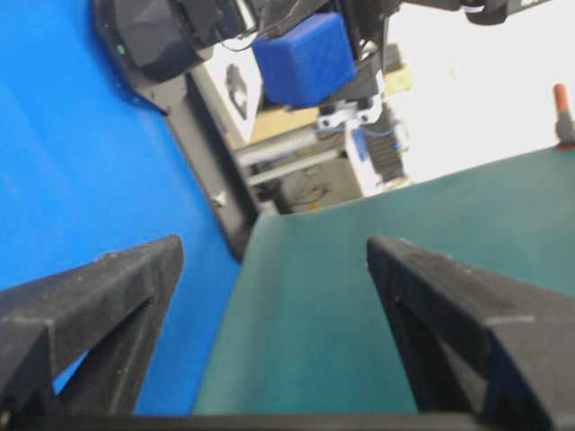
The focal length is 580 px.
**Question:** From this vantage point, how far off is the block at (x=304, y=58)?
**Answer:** 31.9 centimeters

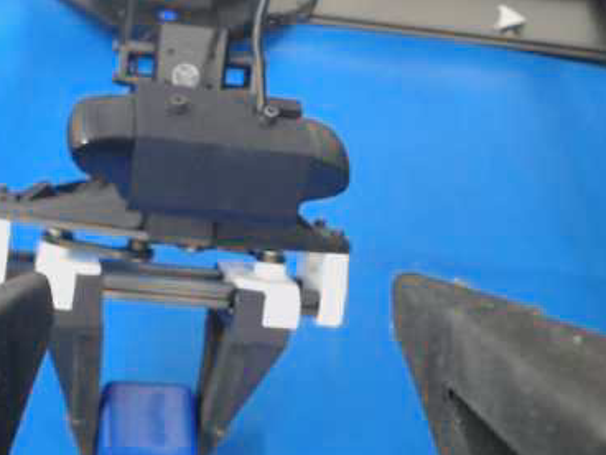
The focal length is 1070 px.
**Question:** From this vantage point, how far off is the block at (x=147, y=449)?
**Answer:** 41.3 centimeters

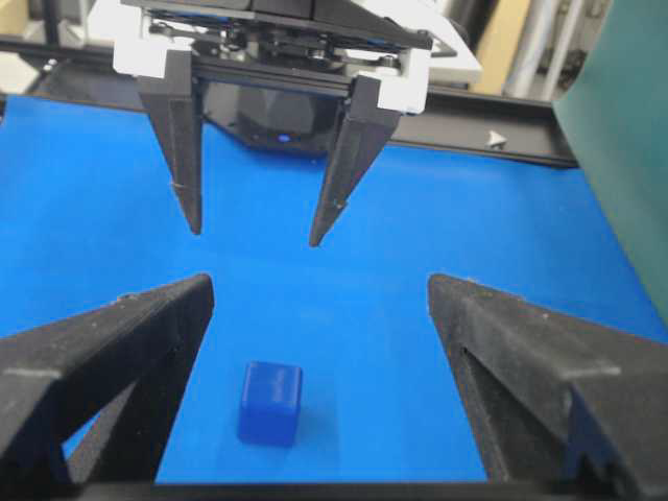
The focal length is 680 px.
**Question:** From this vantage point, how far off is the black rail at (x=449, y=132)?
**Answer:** 86.2 centimeters

